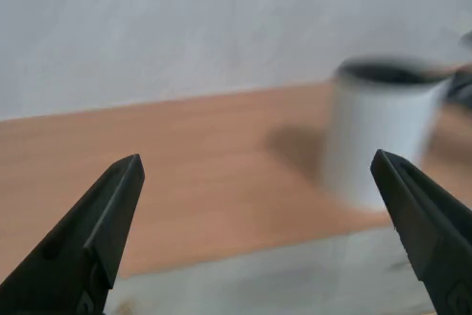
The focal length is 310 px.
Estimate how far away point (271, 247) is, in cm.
47.0
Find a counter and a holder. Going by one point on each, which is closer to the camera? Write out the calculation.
Counter: pixel (170, 182), depth ~ 58.2 cm
Holder: pixel (376, 134), depth ~ 43.9 cm
Comparison: 43.9 < 58.2
Closer to the camera: holder
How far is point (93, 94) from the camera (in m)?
0.87
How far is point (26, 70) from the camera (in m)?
0.80
